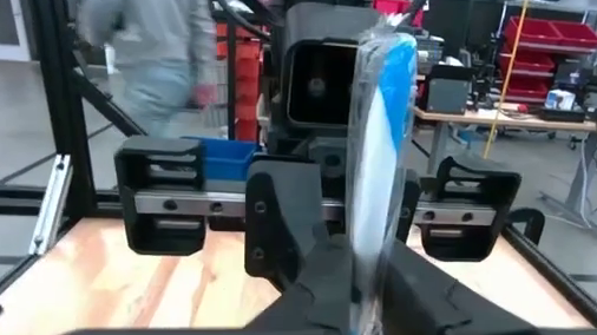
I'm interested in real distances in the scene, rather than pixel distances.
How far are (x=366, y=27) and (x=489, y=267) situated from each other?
0.514m

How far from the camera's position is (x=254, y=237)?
16.5cm

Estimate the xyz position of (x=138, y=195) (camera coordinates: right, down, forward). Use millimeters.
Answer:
(-69, 12, 170)

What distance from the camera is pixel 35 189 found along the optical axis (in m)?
0.682

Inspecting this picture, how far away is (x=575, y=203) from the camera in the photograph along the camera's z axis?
2.606 metres

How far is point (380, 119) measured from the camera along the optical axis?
0.279 feet

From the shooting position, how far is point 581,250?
2235 millimetres

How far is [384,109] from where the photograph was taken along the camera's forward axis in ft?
0.277

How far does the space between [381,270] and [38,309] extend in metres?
0.489

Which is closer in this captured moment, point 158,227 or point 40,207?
point 158,227

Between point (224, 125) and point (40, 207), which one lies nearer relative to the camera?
point (40, 207)

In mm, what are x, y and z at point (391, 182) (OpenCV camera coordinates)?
(22, 3, 87)

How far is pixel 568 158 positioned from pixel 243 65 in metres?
3.605

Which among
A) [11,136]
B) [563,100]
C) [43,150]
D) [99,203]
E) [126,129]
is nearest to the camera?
[126,129]

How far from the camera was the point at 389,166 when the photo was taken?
0.087 meters

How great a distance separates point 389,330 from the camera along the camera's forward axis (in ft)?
0.272

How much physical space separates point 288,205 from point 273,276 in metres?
0.039

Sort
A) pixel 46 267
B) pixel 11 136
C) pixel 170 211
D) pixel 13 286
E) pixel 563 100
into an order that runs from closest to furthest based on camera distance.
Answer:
1. pixel 170 211
2. pixel 13 286
3. pixel 46 267
4. pixel 563 100
5. pixel 11 136

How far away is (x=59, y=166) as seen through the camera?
59.7 centimetres

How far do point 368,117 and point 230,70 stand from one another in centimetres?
258.1

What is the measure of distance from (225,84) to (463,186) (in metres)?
2.585

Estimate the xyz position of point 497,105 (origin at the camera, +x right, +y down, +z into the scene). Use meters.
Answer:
(1.264, -0.394, 2.351)

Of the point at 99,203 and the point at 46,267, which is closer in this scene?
the point at 46,267
